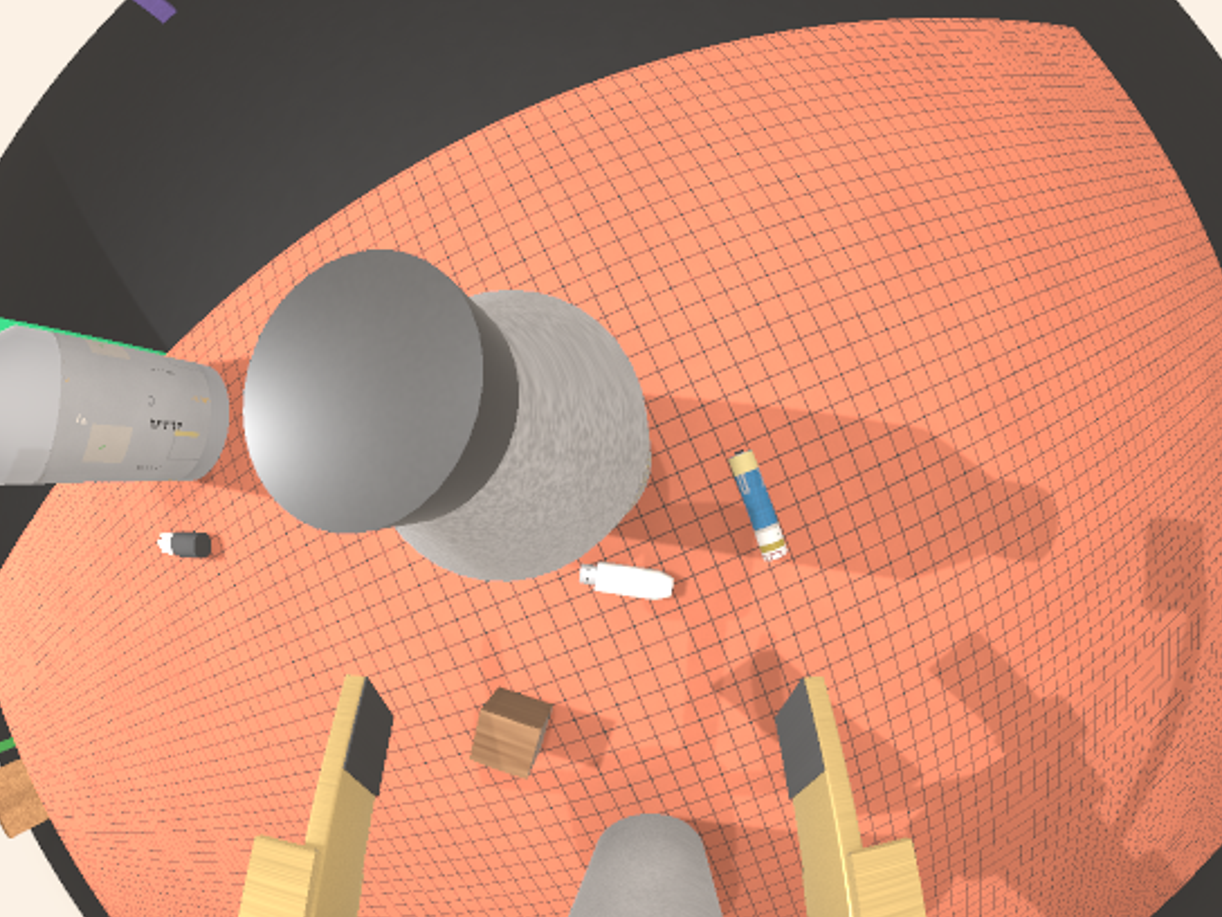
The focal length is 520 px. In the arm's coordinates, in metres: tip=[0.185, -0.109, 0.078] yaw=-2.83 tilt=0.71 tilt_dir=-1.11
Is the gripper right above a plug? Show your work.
Plug: pixel (627, 580)
Spot straight below the gripper: (613, 618)
Offset right in the image ≈ 0.006 m
Offset up in the image ≈ 0.018 m
Image right, in the arm's axes = (cos(yaw), sin(yaw)) = (cos(-2.83), sin(-2.83)) = (-0.952, -0.307)
Image up, in the arm's axes = (-sin(yaw), cos(yaw)) = (0.307, -0.952)
Move = offset right × image right + offset up × image up = 0.006 × (-0.952, -0.307) + 0.018 × (0.307, -0.952) = (0.000, -0.019) m
Goal = tip + move = (0.185, -0.109) + (0.000, -0.019) = (0.185, -0.128) m
Distance to move = √(0.000² + (-0.019)²) = 0.019 m
Lined up (within 0.02 m)? 0.019 < 0.02, so yes
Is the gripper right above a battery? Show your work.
Battery: pixel (758, 504)
Spot straight below the gripper: (613, 618)
Offset right in the image ≈ 0.058 m
Offset up in the image ≈ 0.049 m
Image right, in the arm's axes = (cos(yaw), sin(yaw)) = (cos(-2.83), sin(-2.83)) = (-0.952, -0.307)
Image up, in the arm's axes = (-sin(yaw), cos(yaw)) = (0.307, -0.952)
Move = offset right × image right + offset up × image up = 0.058 × (-0.952, -0.307) + 0.049 × (0.307, -0.952) = (-0.040, -0.064) m
Goal = tip + move = (0.185, -0.109) + (-0.040, -0.064) = (0.145, -0.173) m
Distance to move = √((-0.040)² + (-0.064)²) = 0.075 m
Lined up (within 0.02 m)? 0.075 ≥ 0.02, so no
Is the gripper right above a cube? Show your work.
Cube: pixel (511, 731)
Spot straight below the gripper: (613, 618)
Offset right in the image ≈ -0.039 m
Offset up in the image ≈ -0.043 m
Image right, in the arm's axes = (cos(yaw), sin(yaw)) = (cos(-2.83), sin(-2.83)) = (-0.952, -0.307)
Image up, in the arm's axes = (-sin(yaw), cos(yaw)) = (0.307, -0.952)
Move = offset right × image right + offset up × image up = -0.039 × (-0.952, -0.307) + (-0.043) × (0.307, -0.952) = (0.024, 0.053) m
Goal = tip + move = (0.185, -0.109) + (0.024, 0.053) = (0.209, -0.056) m
Distance to move = √(0.024² + 0.053²) = 0.058 m
Lined up (within 0.02 m)? 0.058 ≥ 0.02, so no
